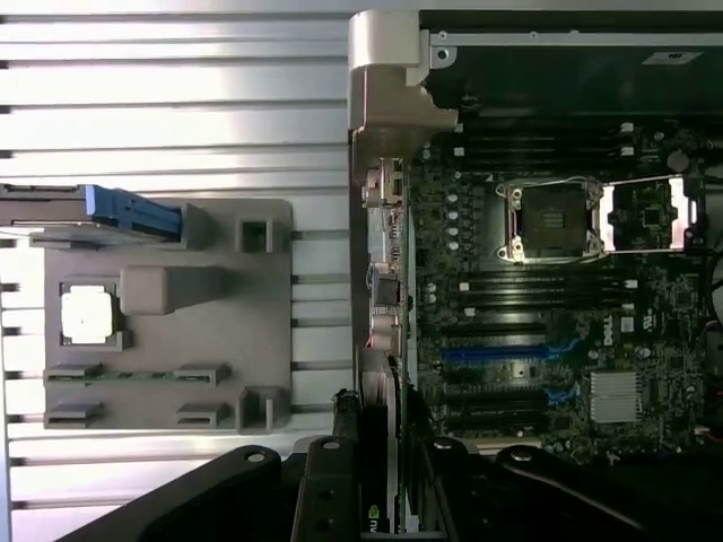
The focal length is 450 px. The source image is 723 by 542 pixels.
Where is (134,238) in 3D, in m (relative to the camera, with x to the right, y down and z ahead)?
(-0.173, -0.029, 0.339)

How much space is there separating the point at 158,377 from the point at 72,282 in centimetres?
11.2

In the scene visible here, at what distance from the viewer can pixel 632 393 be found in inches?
15.45

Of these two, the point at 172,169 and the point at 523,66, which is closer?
the point at 523,66

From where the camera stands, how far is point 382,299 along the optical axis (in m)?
0.150

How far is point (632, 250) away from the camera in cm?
39.5

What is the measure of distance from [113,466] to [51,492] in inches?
2.45

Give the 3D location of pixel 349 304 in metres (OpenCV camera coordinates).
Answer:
(-0.010, 0.026, 0.408)

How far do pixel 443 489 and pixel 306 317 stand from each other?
0.328 metres

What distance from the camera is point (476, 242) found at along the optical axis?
1.273 feet

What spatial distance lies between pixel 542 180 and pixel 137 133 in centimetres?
36.6

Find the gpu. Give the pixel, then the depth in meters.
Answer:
(382, 435), 0.137 meters

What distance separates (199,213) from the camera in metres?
0.383

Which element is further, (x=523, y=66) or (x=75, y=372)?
(x=75, y=372)

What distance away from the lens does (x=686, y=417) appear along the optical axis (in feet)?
1.316

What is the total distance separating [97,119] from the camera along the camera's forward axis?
39.9 cm

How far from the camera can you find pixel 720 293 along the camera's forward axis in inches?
16.17
